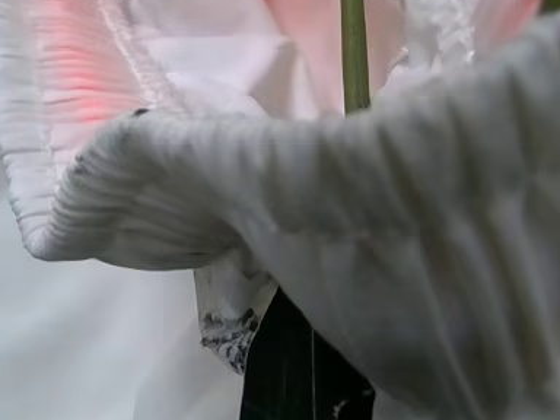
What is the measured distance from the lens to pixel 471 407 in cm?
8.7

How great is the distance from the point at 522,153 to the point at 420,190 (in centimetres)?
1.6

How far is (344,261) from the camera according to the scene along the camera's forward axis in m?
0.086

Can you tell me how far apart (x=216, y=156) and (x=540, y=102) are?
4.7 centimetres

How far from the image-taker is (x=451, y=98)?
7.7cm

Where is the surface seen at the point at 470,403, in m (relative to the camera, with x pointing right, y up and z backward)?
(0.029, -0.030, -0.087)

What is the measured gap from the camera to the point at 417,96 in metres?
0.077

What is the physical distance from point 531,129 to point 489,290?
0.082 feet

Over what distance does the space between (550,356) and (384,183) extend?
4.3cm

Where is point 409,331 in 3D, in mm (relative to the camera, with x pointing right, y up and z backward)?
(20, -18, -86)

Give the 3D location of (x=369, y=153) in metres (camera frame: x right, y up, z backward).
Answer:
(0.012, 0.007, -0.076)

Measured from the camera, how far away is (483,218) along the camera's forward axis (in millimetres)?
84

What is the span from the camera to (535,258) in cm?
8.9

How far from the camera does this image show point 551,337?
91mm

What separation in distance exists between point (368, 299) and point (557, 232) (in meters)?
0.033

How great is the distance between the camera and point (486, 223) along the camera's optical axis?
84mm

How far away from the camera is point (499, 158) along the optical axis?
80mm
